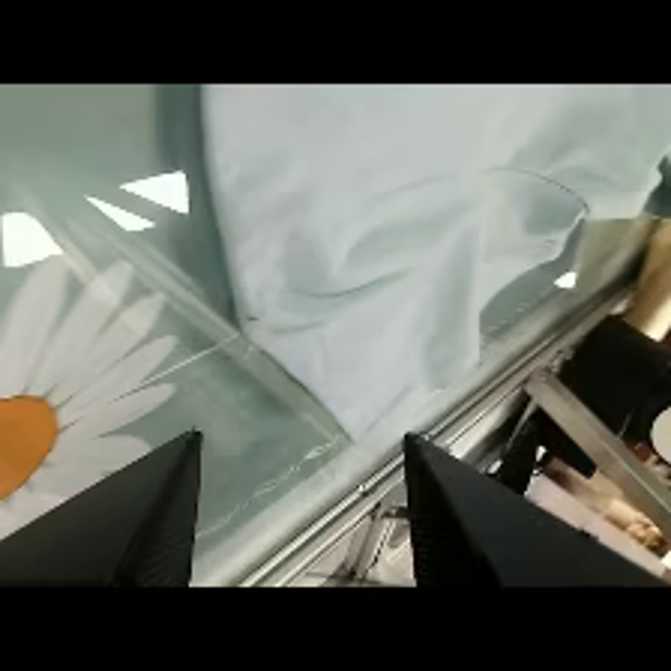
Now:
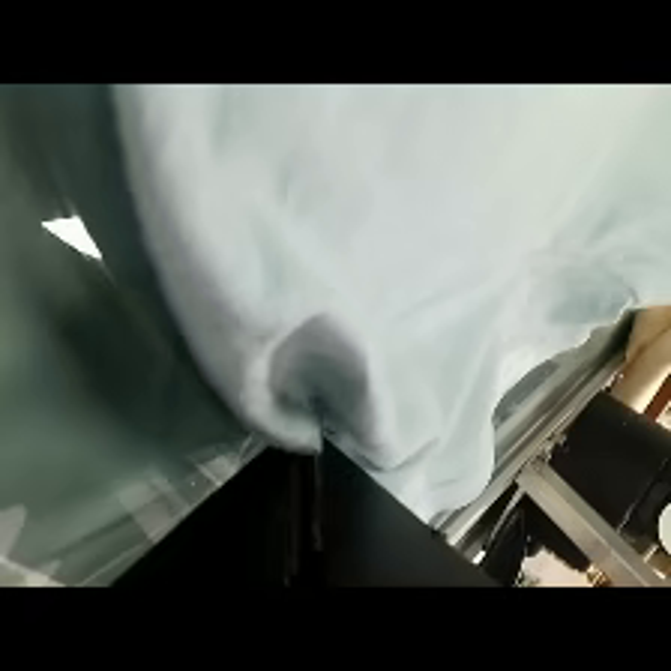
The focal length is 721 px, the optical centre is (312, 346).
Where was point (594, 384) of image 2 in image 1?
[603, 308]
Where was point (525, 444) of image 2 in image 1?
[534, 357]
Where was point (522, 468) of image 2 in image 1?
[529, 377]
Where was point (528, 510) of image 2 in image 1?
[540, 421]
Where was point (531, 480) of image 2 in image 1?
[538, 387]
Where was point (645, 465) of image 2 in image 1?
[644, 377]
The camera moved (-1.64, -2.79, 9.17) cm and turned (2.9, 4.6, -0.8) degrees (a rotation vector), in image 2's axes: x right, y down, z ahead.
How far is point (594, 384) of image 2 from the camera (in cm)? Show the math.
In image 1: (603, 308)
Lens distortion: small
Corrected for the turn = (603, 308) rotated by (-2.9, -4.6, 0.8) degrees = (538, 349)
Shift in x = 538 - 594 = -56 px
Pixels from centre = 538 - 312 = 226 px
Depth = (focal length * move right - pixels from centre * move ahead) / shift = (721 * (-1.64) - 226 * 9.17) / (-56) = (-1182.44 - 2072.42) / (-56) = -3254.86 / (-56) = 58.1 cm
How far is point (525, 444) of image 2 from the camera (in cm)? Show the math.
In image 1: (534, 357)
Lens distortion: small
Corrected for the turn = (534, 357) rotated by (-2.9, -4.6, 0.8) degrees = (472, 396)
Shift in x = 472 - 525 = -53 px
Pixels from centre = 472 - 312 = 160 px
Depth = (focal length * move right - pixels from centre * move ahead) / shift = (721 * (-1.64) - 160 * 9.17) / (-53) = (-1182.44 - 1467.2) / (-53) = -2649.64 / (-53) = 50.0 cm
